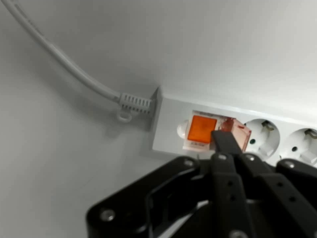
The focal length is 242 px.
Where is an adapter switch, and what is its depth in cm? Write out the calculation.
Position in the image: (202, 128)
Edges: (198, 142), (204, 116)
Size in pixels = √((204 - 198)² + (142 - 116)²) = 27 px
True size ≈ 2.2 cm
Distance = focal length · true size / size in pixels = 242 · 2.2 / 27 = 19.7 cm
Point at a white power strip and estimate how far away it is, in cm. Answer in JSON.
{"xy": [168, 132], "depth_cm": 19.4}
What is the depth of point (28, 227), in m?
0.252
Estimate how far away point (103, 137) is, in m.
0.227
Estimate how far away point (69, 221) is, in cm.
25.4
